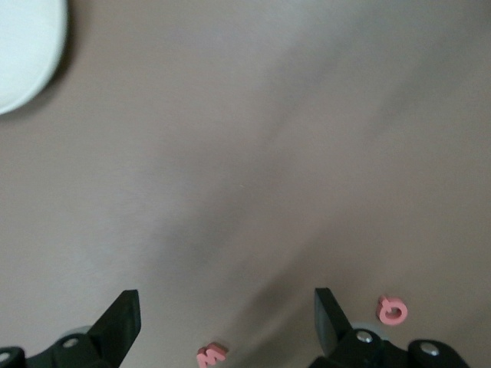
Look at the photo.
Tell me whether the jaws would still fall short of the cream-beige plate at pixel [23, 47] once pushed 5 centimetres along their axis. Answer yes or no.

yes

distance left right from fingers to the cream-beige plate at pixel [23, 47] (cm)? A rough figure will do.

Around 18 centimetres left.

